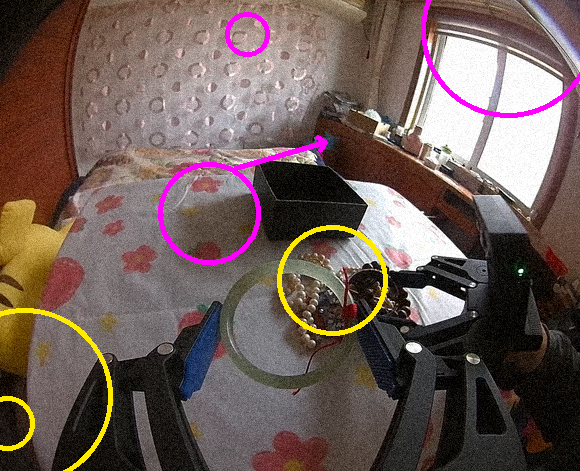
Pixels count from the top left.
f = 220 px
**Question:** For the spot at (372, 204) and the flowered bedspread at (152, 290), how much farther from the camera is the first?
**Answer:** Roughly 244 mm.

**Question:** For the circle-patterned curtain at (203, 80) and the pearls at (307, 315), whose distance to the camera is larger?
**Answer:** The circle-patterned curtain.

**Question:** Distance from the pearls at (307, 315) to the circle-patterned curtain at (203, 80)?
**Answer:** Roughly 2024 mm.

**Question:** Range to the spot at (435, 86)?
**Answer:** Roughly 1297 mm.

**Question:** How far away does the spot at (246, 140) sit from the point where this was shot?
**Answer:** Roughly 1954 mm.

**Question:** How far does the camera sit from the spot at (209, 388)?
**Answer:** Roughly 132 mm.

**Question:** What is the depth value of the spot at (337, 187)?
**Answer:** Roughly 336 mm.

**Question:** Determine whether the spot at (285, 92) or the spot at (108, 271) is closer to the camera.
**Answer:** The spot at (108, 271).

